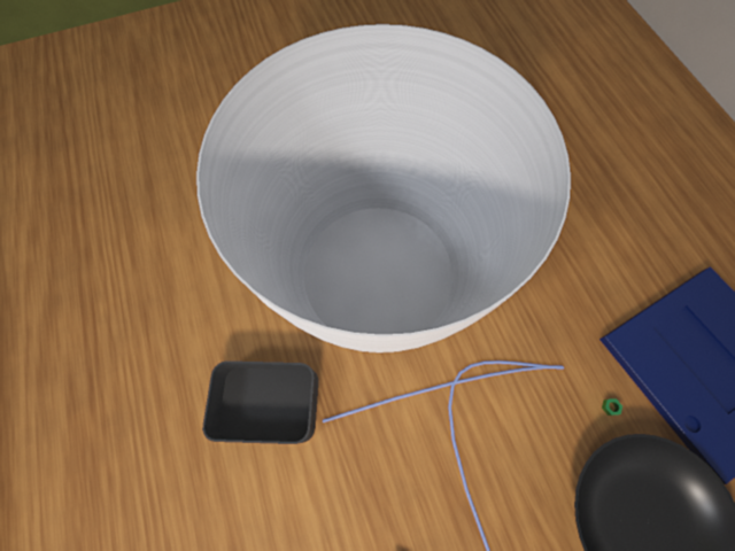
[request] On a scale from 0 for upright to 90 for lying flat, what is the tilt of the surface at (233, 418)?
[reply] 90°
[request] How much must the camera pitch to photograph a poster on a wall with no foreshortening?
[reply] 69°
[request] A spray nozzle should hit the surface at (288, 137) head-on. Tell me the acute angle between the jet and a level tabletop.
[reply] 7°
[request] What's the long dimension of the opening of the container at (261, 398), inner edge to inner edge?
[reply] 10.1 centimeters
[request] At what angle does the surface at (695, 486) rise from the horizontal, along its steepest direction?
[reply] 39°
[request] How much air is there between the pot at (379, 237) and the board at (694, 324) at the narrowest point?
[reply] 16.5 centimeters
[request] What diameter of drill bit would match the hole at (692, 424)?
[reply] 1.6 centimeters
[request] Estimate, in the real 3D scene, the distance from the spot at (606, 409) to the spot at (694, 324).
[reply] 14.8 centimeters
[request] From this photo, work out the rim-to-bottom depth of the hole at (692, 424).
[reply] 0.5 centimeters
